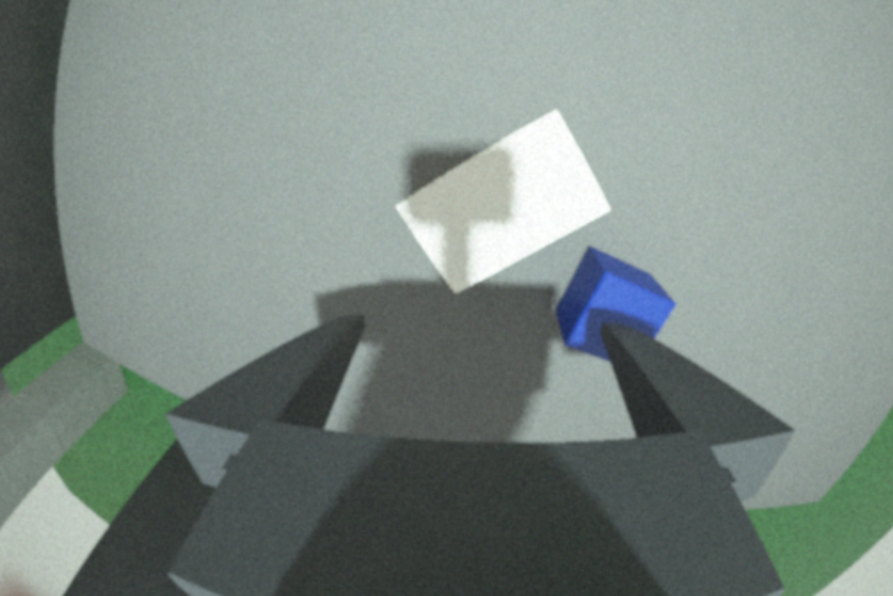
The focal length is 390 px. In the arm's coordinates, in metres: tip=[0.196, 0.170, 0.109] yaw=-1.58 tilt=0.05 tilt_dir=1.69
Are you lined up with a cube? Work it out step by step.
Cube: pixel (609, 301)
Going straight down, the gripper lands at: (490, 266)
Error right in the picture ≈ 0.056 m
Error up in the picture ≈ 0.001 m
Picture right, in the arm's axes = (cos(yaw), sin(yaw)) = (cos(-1.58), sin(-1.58)) = (-0.009, -1.000)
Picture up, in the arm's axes = (-sin(yaw), cos(yaw)) = (1.000, -0.009)
Move = error right × picture right + error up × picture up = 0.056 × (-0.009, -1.000) + 0.001 × (1.000, -0.009) = (0.000, -0.056) m
Target = tip + move = (0.196, 0.170) + (0.000, -0.056) = (0.196, 0.114) m
Length of the move = √(0.000² + (-0.056)²) = 0.056 m
Lined up (within 0.02 m)? 0.056 ≥ 0.02, so no
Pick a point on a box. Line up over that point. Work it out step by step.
Box: pixel (504, 203)
Going straight down, the gripper lands at: (490, 266)
Error right in the picture ≈ 0.006 m
Error up in the picture ≈ 0.038 m
Picture right, in the arm's axes = (cos(yaw), sin(yaw)) = (cos(-1.58), sin(-1.58)) = (-0.009, -1.000)
Picture up, in the arm's axes = (-sin(yaw), cos(yaw)) = (1.000, -0.009)
Move = error right × picture right + error up × picture up = 0.006 × (-0.009, -1.000) + 0.038 × (1.000, -0.009) = (0.038, -0.006) m
Target = tip + move = (0.196, 0.170) + (0.038, -0.006) = (0.234, 0.164) m
Length of the move = √(0.038² + (-0.006)²) = 0.038 m
Lined up already (within 0.02 m)? 0.038 ≥ 0.02, so no
